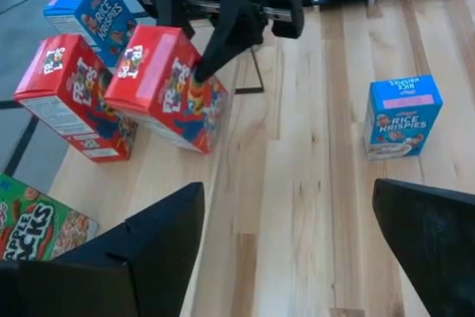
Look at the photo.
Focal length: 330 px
Prompt: Is the blue box near column 405, row 99 currently to the left of your hand?
a: No
b: Yes
Response: a

Prompt: Please indicate whether the robot's gripper is to the left or right of the red box near column 64, row 84 in the image.
a: left
b: right
Response: b

Prompt: Does forward motion of 10 centimeters put the gripper's fingertips on the far side of the point level with the red box near column 64, row 84?
a: No
b: Yes
Response: a

Prompt: Is the gripper's fingertip position short of the blue box near column 405, row 99 after moving 61 centimeters forward?
a: Yes
b: No
Response: b

